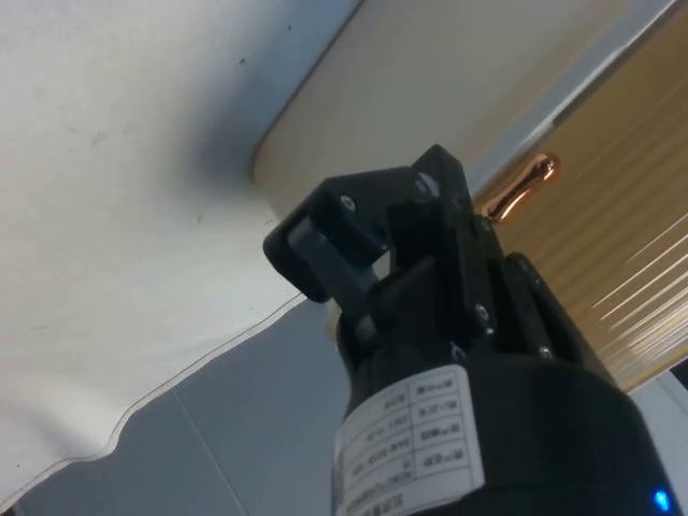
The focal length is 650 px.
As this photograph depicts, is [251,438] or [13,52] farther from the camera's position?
[251,438]

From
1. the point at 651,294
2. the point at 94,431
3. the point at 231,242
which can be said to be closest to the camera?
the point at 651,294

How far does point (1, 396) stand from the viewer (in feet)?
1.688

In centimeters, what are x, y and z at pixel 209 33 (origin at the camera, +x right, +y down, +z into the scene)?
(-6.9, -11.9, 33.3)

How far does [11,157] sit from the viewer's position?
0.323 meters

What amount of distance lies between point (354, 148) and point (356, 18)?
0.244 feet

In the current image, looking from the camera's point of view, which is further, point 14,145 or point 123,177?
point 123,177

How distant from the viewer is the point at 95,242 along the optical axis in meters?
0.421

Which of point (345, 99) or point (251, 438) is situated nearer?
point (345, 99)

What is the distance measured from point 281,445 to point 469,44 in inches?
44.23

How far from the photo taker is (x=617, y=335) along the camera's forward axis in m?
0.357

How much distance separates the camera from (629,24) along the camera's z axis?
27.4cm

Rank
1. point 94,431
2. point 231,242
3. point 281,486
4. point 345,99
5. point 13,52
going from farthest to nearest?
point 281,486, point 94,431, point 231,242, point 345,99, point 13,52

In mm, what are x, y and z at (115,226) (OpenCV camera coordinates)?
(-147, -28, 420)

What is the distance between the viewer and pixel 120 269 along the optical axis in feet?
1.525

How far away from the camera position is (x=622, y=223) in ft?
1.039

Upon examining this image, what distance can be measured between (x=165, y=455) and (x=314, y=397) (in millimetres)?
334

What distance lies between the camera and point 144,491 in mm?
1348

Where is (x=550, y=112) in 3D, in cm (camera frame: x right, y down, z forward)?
(9.3, -7.1, 29.8)

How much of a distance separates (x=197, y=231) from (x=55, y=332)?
0.421ft

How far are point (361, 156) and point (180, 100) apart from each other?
0.343 ft

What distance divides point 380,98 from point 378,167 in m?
0.038

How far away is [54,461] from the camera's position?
2.278 feet
